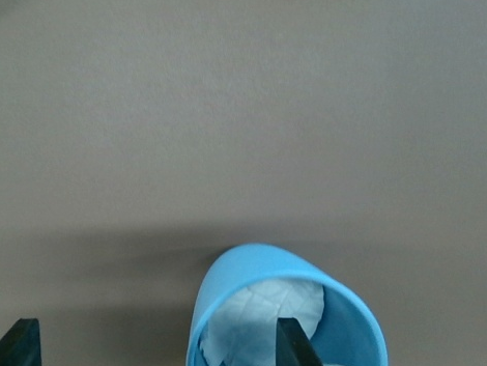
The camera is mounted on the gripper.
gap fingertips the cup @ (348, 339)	9.2 cm
